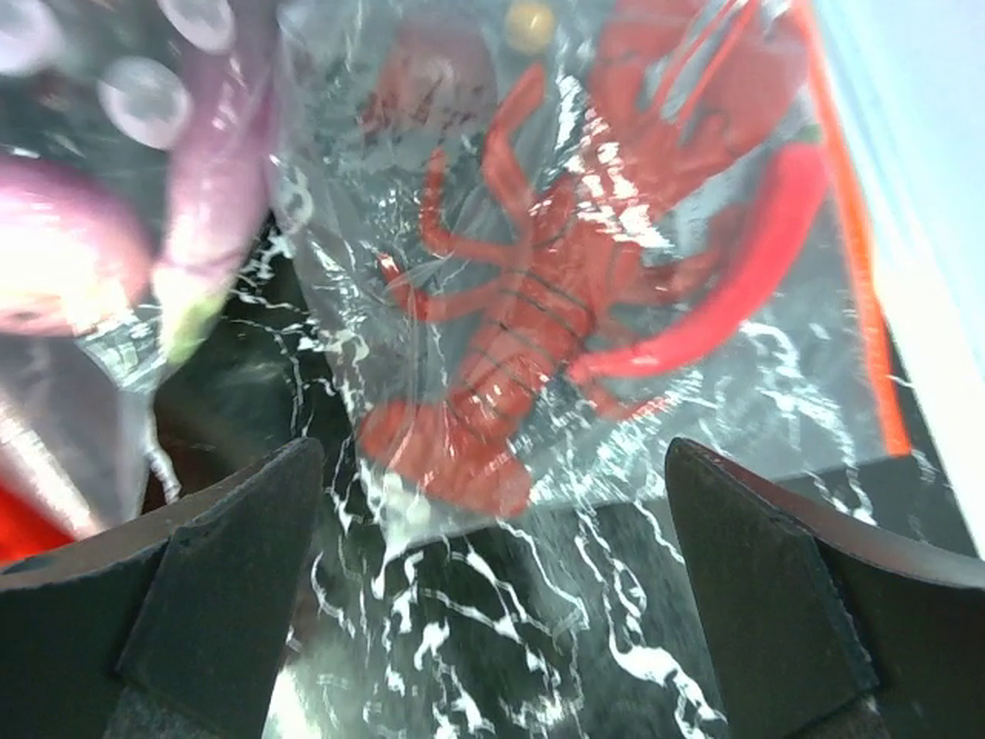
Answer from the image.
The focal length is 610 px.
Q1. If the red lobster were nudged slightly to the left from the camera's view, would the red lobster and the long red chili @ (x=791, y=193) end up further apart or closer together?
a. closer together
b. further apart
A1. b. further apart

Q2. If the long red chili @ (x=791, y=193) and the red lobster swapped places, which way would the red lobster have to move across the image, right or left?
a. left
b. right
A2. b. right

